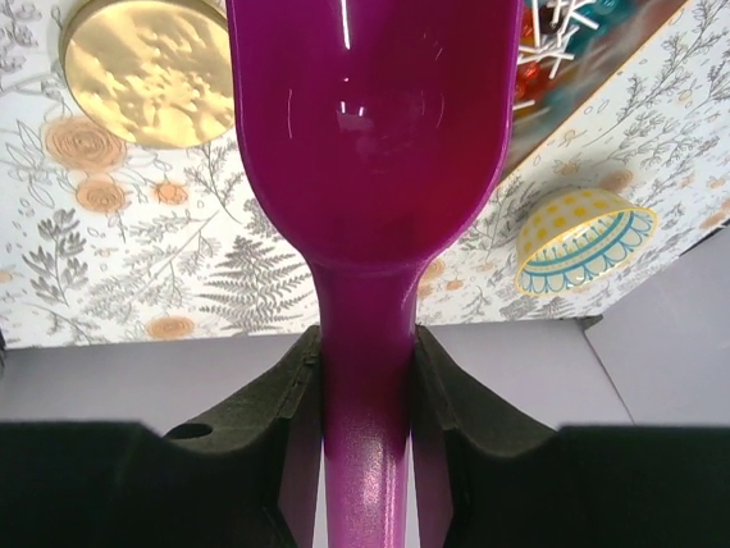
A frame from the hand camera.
Farther one, the point at 546,9 or the point at 209,394?
a. the point at 546,9
b. the point at 209,394
b. the point at 209,394
Tell me how much more distant the point at 140,279 is than the point at 393,252.
a. 117 mm
b. 177 mm
c. 268 mm
d. 407 mm
c. 268 mm
How far is the point at 249,9 from me, looking through this camera?
a. 189 mm
b. 103 mm
b. 103 mm
Distance of the point at 505,301 from the lens?
a. 593 mm
b. 281 mm
a. 593 mm
Give me the depth of the point at 518,92.
a. 1157 mm
b. 2291 mm
c. 295 mm
d. 584 mm
c. 295 mm
Based on this photo, what's the distance between the point at 140,279 and the point at 209,394?
a. 557 mm
b. 94 mm
c. 307 mm
d. 169 mm
d. 169 mm
What's the distance between the point at 249,9 and the point at 518,92?
a. 230 mm
b. 120 mm
a. 230 mm
